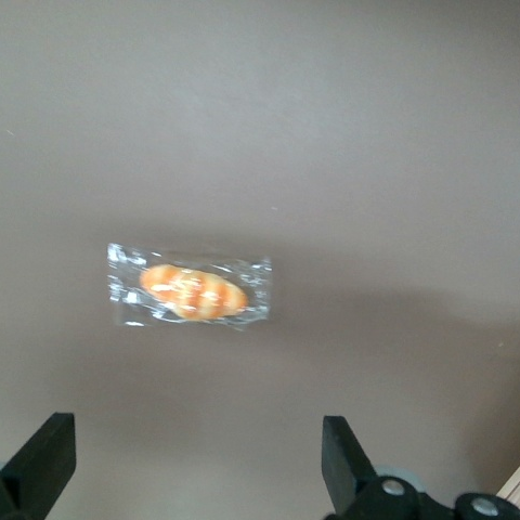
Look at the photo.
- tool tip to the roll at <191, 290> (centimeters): 34.9
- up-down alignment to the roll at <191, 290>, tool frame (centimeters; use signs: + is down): 3.5
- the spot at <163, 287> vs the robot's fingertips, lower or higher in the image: higher
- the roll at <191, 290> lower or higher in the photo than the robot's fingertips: higher
